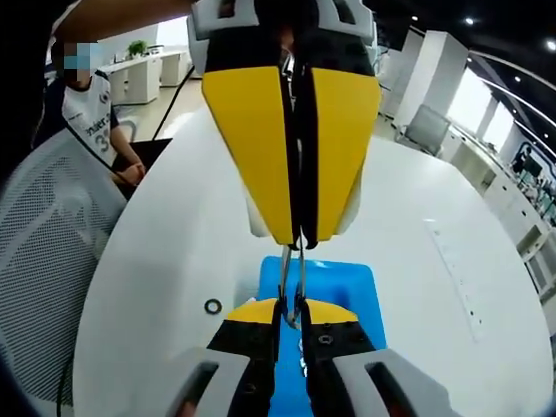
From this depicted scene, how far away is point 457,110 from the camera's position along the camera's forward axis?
9.403 ft

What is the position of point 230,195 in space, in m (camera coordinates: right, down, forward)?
(-0.077, -0.021, 0.337)

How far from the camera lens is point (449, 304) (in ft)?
0.785

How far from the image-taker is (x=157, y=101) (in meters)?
2.527

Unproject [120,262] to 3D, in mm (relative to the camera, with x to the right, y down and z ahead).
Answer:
(-203, 69, 210)

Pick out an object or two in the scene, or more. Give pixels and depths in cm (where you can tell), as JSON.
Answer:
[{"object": "container", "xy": [342, 285], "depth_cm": 23.6}, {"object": "metal tweezers", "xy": [302, 273]}]

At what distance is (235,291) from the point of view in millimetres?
225

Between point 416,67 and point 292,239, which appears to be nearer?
point 292,239

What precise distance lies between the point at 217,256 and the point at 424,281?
320 millimetres

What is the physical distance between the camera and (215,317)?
0.197 metres

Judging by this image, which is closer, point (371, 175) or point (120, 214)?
point (120, 214)

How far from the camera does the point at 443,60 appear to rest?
225.2 centimetres

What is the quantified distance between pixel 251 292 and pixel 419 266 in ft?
0.916

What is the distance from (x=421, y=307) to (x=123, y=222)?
45.8cm

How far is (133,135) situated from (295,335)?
106.0 centimetres

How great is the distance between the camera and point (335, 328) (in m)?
0.073

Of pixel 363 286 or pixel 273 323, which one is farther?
pixel 363 286

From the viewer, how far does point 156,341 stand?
159mm
